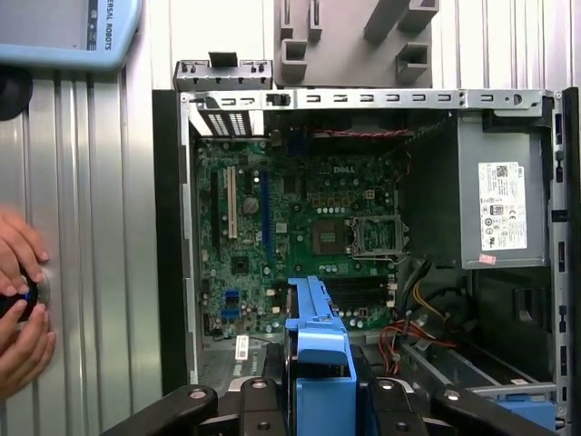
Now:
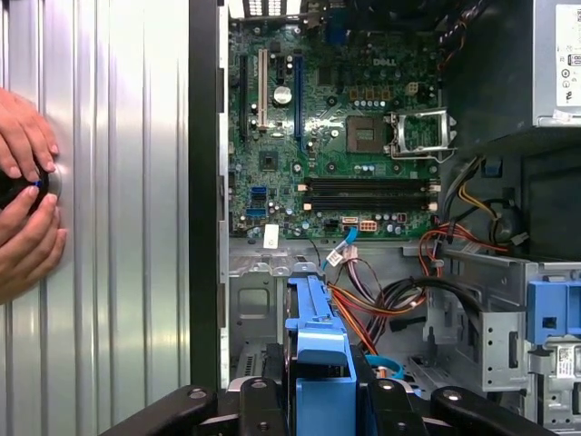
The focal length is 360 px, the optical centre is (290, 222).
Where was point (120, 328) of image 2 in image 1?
[108, 419]
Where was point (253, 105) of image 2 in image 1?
[224, 216]
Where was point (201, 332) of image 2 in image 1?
out of view
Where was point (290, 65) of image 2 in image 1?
[256, 179]
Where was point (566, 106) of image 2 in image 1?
[489, 250]
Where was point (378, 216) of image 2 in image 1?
[341, 313]
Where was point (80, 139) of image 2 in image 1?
[65, 247]
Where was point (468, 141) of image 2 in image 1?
[420, 246]
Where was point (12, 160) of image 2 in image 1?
[6, 280]
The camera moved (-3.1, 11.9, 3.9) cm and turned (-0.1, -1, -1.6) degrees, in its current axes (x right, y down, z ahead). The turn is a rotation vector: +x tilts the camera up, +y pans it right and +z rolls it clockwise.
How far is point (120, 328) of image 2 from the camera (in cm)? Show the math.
In image 1: (108, 419)
Lens distortion: small
Without the rotation = (108, 419) rotated by (0.1, 1, 1.6) degrees = (111, 411)
Parallax in y = 411 - 328 = 83 px
Pixels from centre = 411 - 222 = 189 px
Depth = (focal length * move down - pixels from centre * move ahead) / parallax = (360 * 11.9 - 189 * 3.9) / 83 = (4284 - 737.1) / 83 = 3546.9 / 83 = 42.7 cm
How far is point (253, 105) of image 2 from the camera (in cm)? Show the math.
In image 1: (224, 216)
Lens distortion: small
Without the rotation = (224, 216) rotated by (0.1, 1, 1.6) degrees = (231, 214)
Parallax in y = 214 - 105 = 109 px
Pixels from centre = 214 - 222 = -8 px
Depth = (focal length * move down - pixels from centre * move ahead) / parallax = (360 * 11.9 - (-8) * 3.9) / 109 = (4284 - (-31.2)) / 109 = 4315.2 / 109 = 39.6 cm
